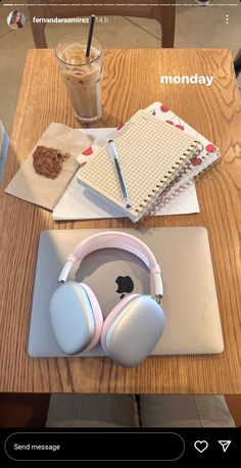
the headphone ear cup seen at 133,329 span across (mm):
78
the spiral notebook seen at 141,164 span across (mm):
139
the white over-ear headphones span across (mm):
158
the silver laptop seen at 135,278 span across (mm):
290
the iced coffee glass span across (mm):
71
